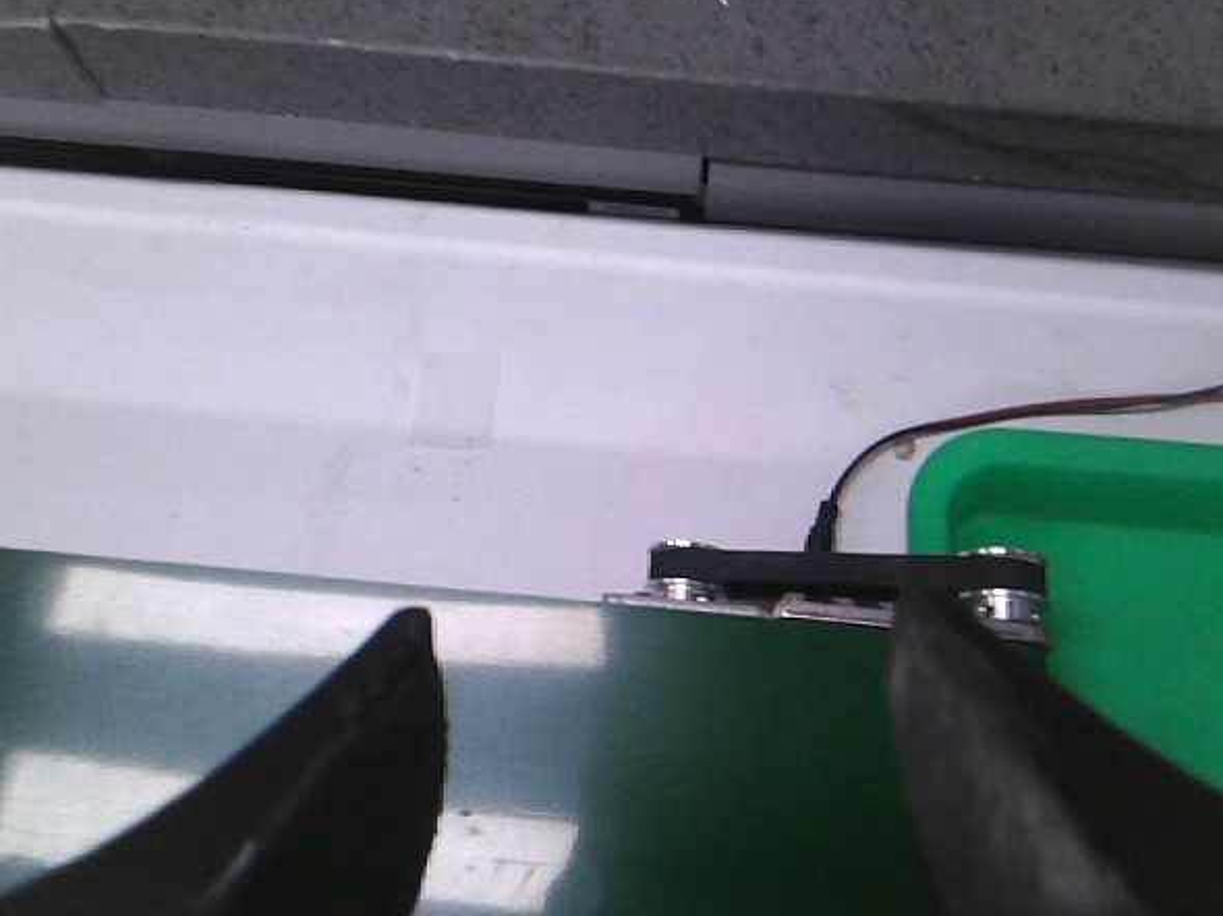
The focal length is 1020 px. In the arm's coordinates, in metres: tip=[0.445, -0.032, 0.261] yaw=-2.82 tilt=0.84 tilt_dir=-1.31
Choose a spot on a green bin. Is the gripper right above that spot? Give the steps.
Green bin: pixel (1161, 585)
Spot straight below the gripper: (639, 818)
Error right in the picture ≈ 0.186 m
Error up in the picture ≈ 0.080 m
Picture right, in the arm's axes = (cos(yaw), sin(yaw)) = (cos(-2.82), sin(-2.82)) = (-0.949, -0.316)
Picture up, in the arm's axes = (-sin(yaw), cos(yaw)) = (0.316, -0.949)
Move = error right × picture right + error up × picture up = 0.186 × (-0.949, -0.316) + 0.080 × (0.316, -0.949) = (-0.151, -0.135) m
New position = tip + move = (0.445, -0.032) + (-0.151, -0.135) = (0.294, -0.167) m
Distance to move = √((-0.151)² + (-0.135)²) = 0.203 m
Lined up (within 0.02 m)? 0.203 ≥ 0.02, so no
